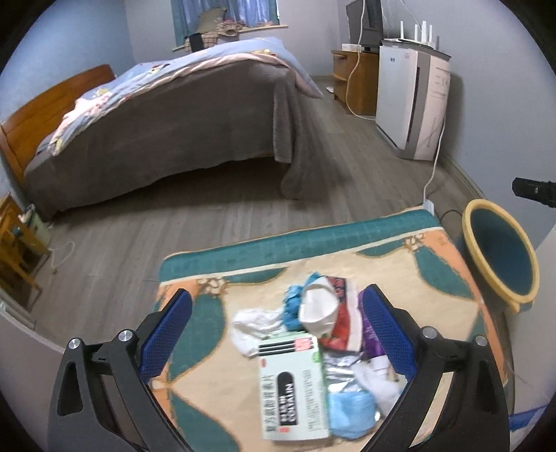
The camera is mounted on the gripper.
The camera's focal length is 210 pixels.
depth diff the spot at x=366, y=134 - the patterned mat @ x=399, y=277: 0.825 m.
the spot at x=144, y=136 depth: 0.627 m.
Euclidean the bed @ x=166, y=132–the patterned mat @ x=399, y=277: 0.787 m.
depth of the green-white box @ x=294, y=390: 0.175 m.
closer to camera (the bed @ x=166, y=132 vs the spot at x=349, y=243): The spot at x=349, y=243.
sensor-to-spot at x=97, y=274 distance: 0.605 m.
